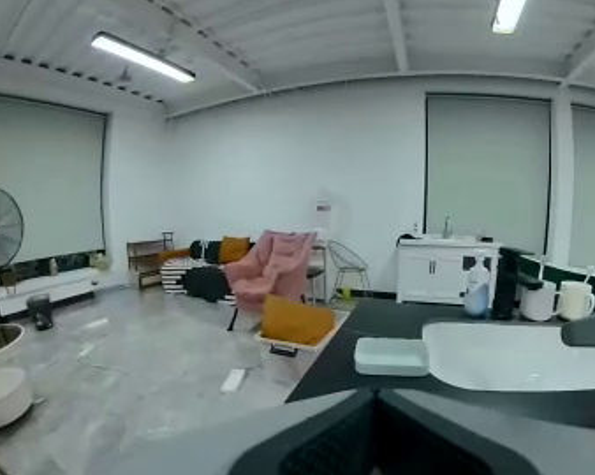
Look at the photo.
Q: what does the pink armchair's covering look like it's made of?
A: Some kind of soft fabric
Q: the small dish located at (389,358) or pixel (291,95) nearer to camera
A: small dish located at (389,358)
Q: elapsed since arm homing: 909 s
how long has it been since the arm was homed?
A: It has been 909 s since the arm was homed.
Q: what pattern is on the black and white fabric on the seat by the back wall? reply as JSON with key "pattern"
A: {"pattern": "stripes"}
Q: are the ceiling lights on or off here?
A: The ceiling lights are on.
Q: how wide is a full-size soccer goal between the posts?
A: A full-size soccer goal is 7.32 m wide between the posts.
